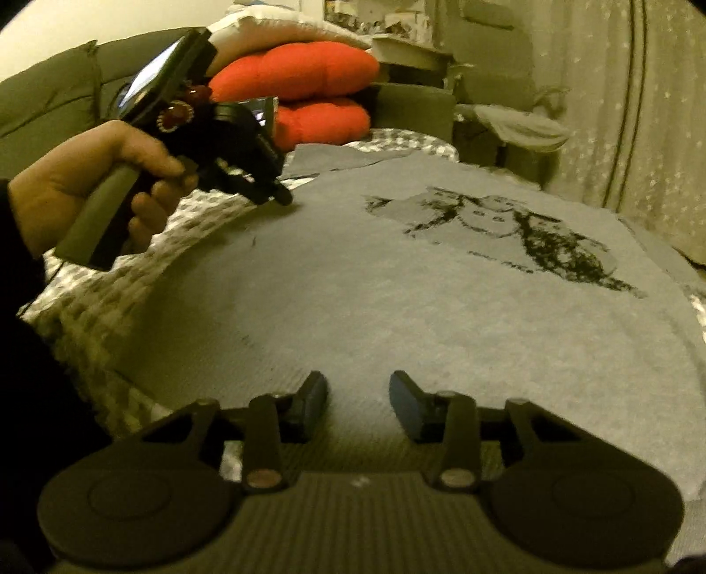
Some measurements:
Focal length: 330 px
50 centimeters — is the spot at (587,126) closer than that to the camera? no
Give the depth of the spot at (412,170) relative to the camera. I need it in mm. 444
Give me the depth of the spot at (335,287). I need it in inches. 9
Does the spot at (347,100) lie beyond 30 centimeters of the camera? yes
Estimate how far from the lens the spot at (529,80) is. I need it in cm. 127
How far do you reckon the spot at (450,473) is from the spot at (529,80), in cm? 194
